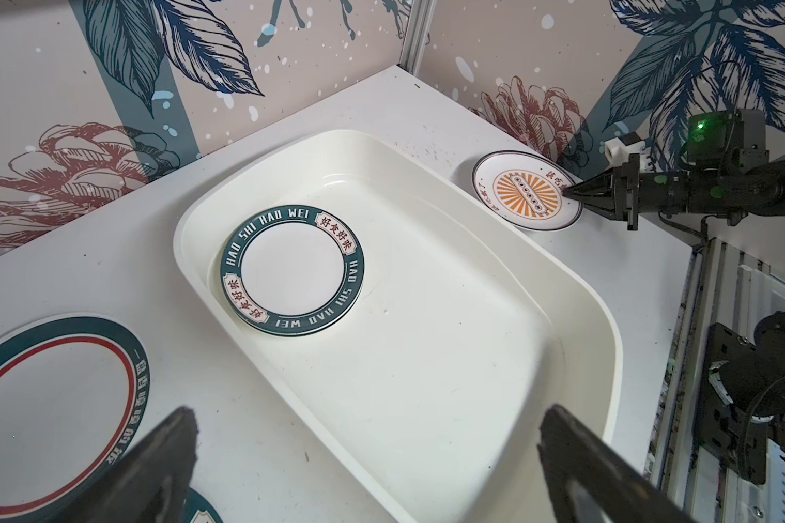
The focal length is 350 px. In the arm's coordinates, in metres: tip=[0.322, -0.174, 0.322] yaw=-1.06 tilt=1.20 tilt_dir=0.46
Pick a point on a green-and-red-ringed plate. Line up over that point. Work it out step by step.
Green-and-red-ringed plate: pixel (29, 424)
Spot straight below the gripper: (321, 519)
Offset right in the picture: about -0.278 m
Offset up in the picture: about 0.065 m
Picture right, in the arm's axes = (cos(yaw), sin(yaw)) = (cos(-1.06), sin(-1.06)) = (0.489, -0.872)
Picture up, in the arm's axes = (-sin(yaw), cos(yaw)) = (0.872, 0.489)
Move = offset right * picture right + offset up * picture up = -0.278 * (0.489, -0.872) + 0.065 * (0.872, 0.489) = (-0.079, 0.274) m
New position = tip + move = (0.322, -0.174) + (-0.079, 0.274) = (0.243, 0.100) m
Distance to move = sqrt((-0.079)^2 + 0.274^2) = 0.285 m
Lined up before the move (within 0.02 m)? 0.285 >= 0.02, so no
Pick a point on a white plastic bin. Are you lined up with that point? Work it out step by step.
White plastic bin: pixel (437, 349)
Spot straight below the gripper: (321, 519)
Offset right in the picture: about 0.131 m
Offset up in the picture: about 0.155 m
Picture right, in the arm's axes = (cos(yaw), sin(yaw)) = (cos(-1.06), sin(-1.06)) = (0.489, -0.872)
Picture up, in the arm's axes = (-sin(yaw), cos(yaw)) = (0.872, 0.489)
Move = offset right * picture right + offset up * picture up = 0.131 * (0.489, -0.872) + 0.155 * (0.872, 0.489) = (0.199, -0.038) m
New position = tip + move = (0.322, -0.174) + (0.199, -0.038) = (0.521, -0.212) m
Distance to move = sqrt(0.199^2 + (-0.038)^2) = 0.203 m
Lined up (within 0.02 m)? 0.203 >= 0.02, so no
